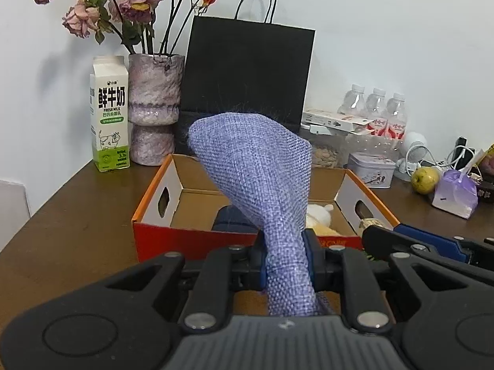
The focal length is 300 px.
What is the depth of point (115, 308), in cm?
5.6
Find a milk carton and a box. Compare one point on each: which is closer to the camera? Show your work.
Milk carton: pixel (110, 76), depth: about 48.3 cm
Box: pixel (375, 170), depth: about 67.0 cm
Comparison: 48.3 < 67.0
Closer to the camera: milk carton
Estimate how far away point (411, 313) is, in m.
0.07
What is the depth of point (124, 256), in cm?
32.3
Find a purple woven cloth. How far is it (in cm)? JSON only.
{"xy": [259, 163], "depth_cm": 14.0}
